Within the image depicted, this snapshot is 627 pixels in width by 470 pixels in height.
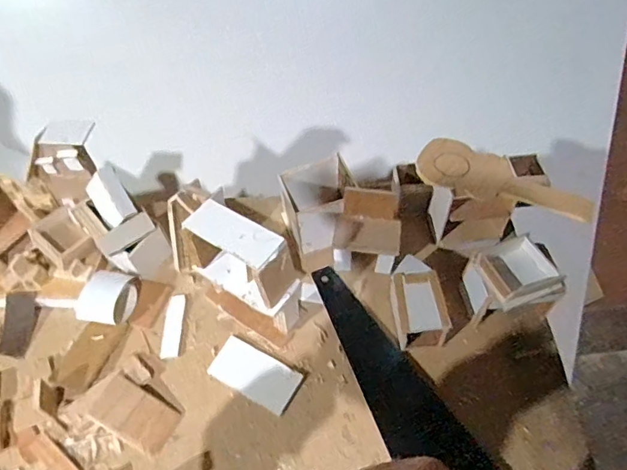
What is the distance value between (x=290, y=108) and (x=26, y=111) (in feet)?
1.89

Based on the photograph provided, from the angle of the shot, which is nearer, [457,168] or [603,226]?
[457,168]

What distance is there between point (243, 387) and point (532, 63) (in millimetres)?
825

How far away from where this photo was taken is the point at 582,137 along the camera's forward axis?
1.09 metres

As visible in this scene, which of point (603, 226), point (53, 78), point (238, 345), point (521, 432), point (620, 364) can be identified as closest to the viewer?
point (521, 432)

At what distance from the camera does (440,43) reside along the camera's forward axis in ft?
3.31

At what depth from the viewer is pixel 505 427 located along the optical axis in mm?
505

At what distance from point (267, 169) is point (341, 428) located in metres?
0.70

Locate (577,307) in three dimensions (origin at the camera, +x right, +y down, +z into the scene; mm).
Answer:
(731, 202, 1318)

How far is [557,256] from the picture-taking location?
1305 mm

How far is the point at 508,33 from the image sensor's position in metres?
0.92

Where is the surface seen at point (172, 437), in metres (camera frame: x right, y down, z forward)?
(-0.153, 0.220, 0.517)

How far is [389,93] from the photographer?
1.07 m

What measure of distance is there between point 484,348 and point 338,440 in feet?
0.65

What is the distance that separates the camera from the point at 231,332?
1.927ft

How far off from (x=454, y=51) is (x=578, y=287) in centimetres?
74.3

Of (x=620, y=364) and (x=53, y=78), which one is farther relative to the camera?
(x=620, y=364)

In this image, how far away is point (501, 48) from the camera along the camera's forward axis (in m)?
0.95

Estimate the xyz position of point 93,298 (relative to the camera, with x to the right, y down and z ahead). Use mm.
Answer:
(-275, 79, 597)

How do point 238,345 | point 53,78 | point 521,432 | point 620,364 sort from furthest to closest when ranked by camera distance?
point 620,364 → point 53,78 → point 238,345 → point 521,432

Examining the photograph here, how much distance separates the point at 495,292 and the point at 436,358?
10.5 cm

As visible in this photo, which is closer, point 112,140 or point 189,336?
point 189,336

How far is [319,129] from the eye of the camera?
106.2 cm
